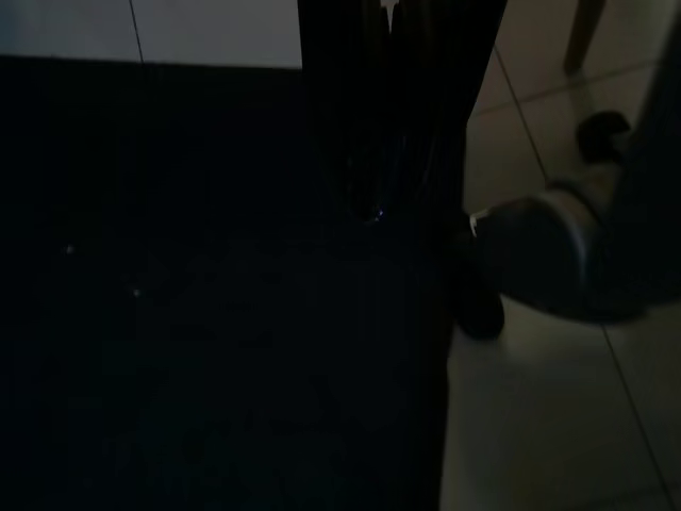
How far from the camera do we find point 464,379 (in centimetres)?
60.7

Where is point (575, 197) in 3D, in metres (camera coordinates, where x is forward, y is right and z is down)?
(0.262, 0.147, -0.041)

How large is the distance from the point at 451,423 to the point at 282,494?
0.27 metres

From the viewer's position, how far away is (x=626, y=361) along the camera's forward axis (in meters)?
0.60

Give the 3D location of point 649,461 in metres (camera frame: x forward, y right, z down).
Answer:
(0.577, 0.427, 0.273)

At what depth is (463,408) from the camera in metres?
0.60

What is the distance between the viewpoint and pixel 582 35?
26.57 inches

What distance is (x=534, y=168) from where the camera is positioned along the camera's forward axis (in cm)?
68.4

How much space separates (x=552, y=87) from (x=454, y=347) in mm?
471

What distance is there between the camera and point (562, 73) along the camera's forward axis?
2.313 ft

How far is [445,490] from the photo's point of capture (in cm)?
58.6

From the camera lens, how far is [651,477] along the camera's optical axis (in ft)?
1.88

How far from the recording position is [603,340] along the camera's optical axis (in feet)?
1.99

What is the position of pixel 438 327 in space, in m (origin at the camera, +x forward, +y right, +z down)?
(0.620, 0.145, 0.094)
